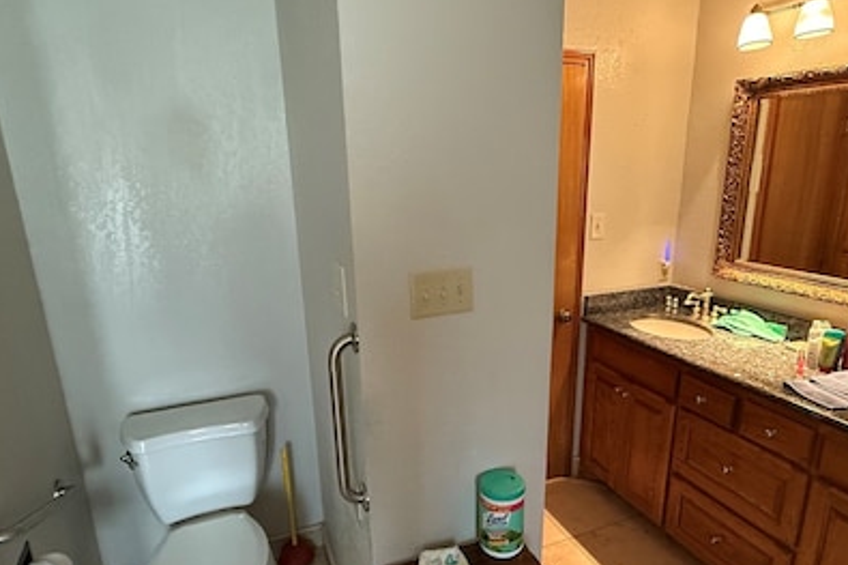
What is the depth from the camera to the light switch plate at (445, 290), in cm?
124.8
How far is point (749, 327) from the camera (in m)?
2.225
